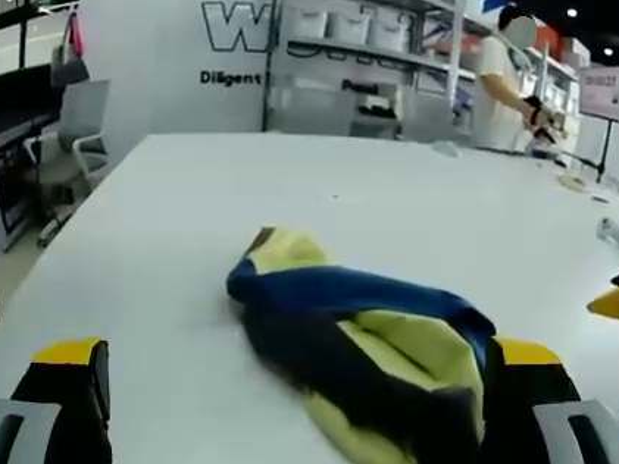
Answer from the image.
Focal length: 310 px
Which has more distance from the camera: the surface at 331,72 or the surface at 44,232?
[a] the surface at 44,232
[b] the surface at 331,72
[b]

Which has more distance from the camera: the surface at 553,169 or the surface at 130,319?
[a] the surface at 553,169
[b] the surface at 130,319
[a]

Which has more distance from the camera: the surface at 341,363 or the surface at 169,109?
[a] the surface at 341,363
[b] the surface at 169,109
[b]

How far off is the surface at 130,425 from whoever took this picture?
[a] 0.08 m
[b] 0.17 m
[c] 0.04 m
[b]

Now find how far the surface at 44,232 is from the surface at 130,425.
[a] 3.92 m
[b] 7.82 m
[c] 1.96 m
[c]

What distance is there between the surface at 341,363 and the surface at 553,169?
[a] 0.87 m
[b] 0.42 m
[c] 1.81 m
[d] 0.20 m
[c]

